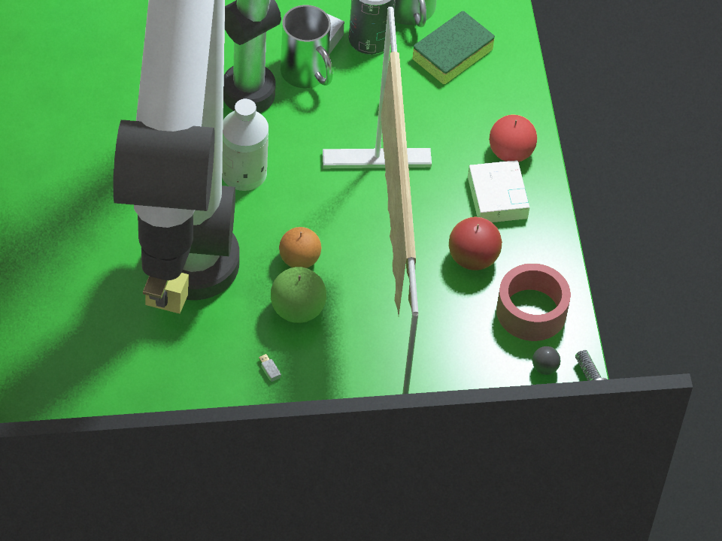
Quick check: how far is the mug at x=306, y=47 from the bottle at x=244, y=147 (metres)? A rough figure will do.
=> About 0.2 m.
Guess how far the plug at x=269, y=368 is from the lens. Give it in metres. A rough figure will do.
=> Roughly 3.5 m.
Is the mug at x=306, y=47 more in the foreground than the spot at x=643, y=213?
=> Yes
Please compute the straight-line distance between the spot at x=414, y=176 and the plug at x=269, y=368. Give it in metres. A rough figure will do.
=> I'd say 0.4 m.
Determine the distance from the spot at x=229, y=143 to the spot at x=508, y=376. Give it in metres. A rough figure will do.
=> 0.5 m or so.
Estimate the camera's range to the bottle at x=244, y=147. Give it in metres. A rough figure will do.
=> 3.6 m.
